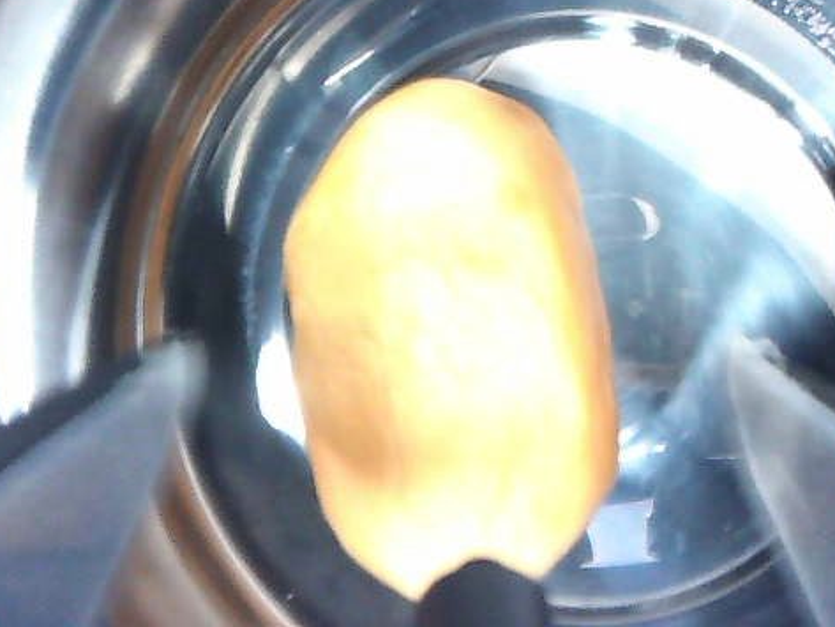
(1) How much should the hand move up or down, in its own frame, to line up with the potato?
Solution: The potato is 0.007m up.
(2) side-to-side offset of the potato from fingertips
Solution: 0.003m left, more or less.
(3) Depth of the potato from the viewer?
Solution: 0.123m from the camera.
